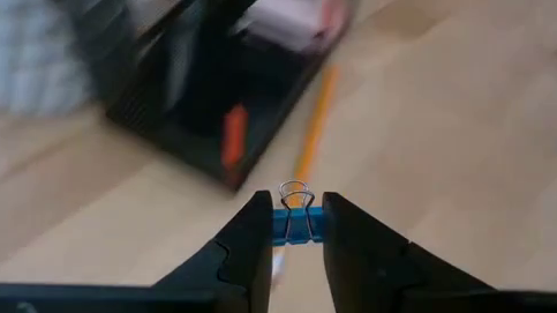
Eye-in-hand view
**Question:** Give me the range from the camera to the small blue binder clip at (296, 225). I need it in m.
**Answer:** 0.105 m.

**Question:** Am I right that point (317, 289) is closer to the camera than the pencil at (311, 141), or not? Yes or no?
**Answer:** Yes.

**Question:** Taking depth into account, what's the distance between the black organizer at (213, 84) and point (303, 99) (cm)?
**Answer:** 7.3 cm.

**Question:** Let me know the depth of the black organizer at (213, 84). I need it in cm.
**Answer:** 25.6 cm.

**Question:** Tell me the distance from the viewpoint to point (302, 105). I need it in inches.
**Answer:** 11.3 in.

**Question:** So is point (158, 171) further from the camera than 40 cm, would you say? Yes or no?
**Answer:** No.

